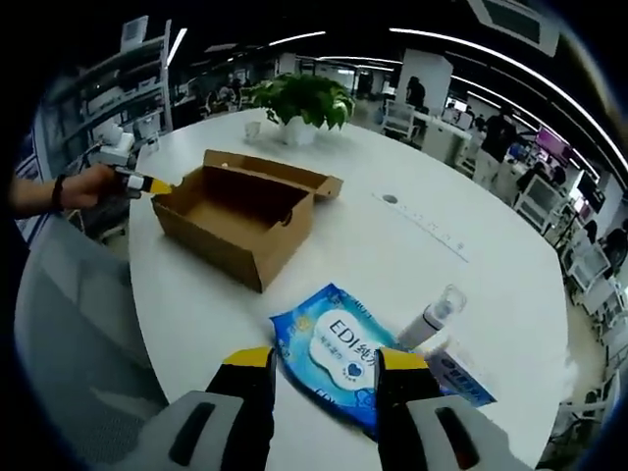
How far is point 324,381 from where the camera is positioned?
0.189m

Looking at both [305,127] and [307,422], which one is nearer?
[307,422]

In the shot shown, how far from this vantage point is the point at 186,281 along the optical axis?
0.288 m

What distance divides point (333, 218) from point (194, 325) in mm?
325

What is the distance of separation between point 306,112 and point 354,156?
0.236m

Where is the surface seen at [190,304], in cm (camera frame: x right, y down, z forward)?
(-20.1, 8.0, 26.2)

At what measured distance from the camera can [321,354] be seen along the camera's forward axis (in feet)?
0.682

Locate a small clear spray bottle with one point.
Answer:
[433, 316]

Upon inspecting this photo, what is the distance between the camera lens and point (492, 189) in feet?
6.387

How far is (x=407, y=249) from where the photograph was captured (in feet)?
1.258

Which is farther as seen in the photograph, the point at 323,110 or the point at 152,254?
the point at 323,110

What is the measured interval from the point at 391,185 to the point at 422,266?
0.297 meters

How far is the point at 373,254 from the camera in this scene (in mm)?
366

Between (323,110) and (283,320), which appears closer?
(283,320)

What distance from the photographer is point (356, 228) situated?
16.23 inches

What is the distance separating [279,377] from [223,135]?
1053mm

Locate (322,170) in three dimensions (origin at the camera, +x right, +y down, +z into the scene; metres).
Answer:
(-0.004, -0.241, 0.579)

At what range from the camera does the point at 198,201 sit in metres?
0.417
